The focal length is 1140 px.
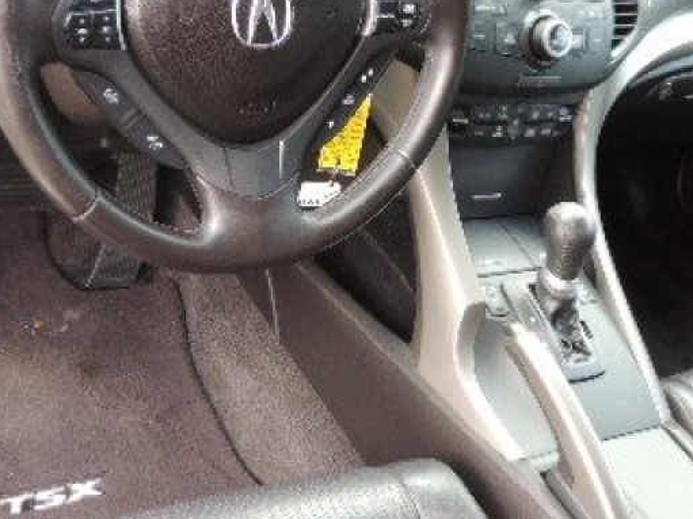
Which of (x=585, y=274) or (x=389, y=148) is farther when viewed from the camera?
(x=585, y=274)

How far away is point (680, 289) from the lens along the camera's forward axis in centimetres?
270

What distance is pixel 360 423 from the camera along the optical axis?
1.80 m

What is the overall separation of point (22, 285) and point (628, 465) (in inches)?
44.3

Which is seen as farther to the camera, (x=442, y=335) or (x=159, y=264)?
(x=442, y=335)

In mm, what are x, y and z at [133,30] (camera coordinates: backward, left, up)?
(-1064, 202, 218)

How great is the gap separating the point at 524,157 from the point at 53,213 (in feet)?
2.86

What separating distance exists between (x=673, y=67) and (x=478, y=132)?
49 centimetres

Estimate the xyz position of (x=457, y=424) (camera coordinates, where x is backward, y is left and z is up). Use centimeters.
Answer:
(-151, -15, -22)

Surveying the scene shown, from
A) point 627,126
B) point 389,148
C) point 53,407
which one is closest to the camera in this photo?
point 389,148

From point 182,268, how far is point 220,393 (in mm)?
891

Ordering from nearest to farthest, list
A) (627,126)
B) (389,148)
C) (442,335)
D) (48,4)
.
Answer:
(48,4), (389,148), (442,335), (627,126)

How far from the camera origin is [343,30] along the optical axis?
1.19 meters

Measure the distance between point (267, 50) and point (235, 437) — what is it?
3.24 ft

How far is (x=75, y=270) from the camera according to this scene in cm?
208

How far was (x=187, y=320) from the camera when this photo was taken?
6.81ft

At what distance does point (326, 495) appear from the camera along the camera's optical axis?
1206 millimetres

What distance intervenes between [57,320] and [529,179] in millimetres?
867

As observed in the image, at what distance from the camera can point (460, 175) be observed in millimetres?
1761

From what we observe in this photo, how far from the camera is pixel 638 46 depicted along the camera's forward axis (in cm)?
190

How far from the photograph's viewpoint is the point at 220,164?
1.14 m

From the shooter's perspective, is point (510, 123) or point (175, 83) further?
point (510, 123)

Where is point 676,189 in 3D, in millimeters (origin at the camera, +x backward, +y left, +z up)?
(-2803, -810, 174)
